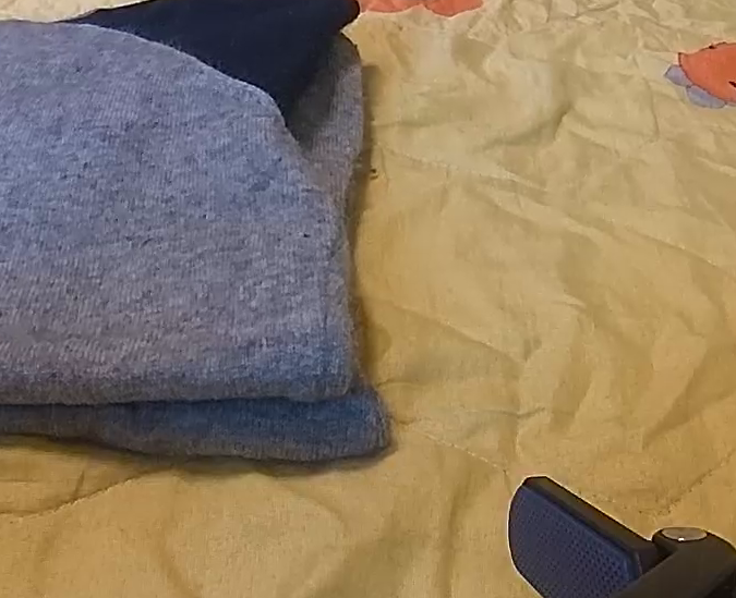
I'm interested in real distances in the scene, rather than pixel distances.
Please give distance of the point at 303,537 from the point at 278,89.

It comes to 163 mm.

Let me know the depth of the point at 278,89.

Its depth is about 282 mm.

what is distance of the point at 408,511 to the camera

Approximately 195 mm.

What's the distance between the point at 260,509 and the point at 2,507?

67 mm or so.

